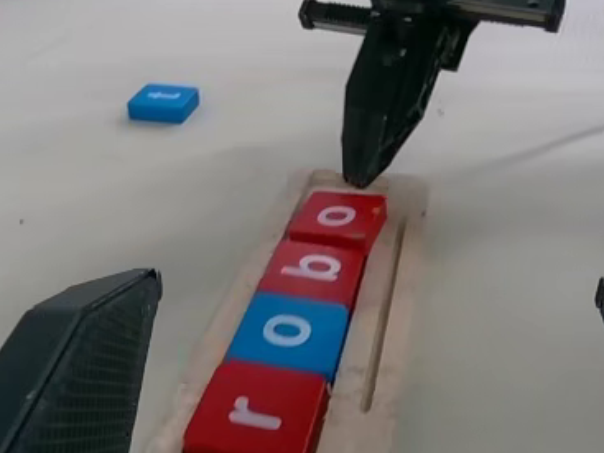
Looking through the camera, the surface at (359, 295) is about 20 cm away.
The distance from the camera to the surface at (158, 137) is 32 cm.
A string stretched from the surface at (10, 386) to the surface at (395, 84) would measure 21 cm.
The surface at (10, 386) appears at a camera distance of 7 cm.
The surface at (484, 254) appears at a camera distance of 23 cm.
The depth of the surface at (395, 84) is 25 cm.
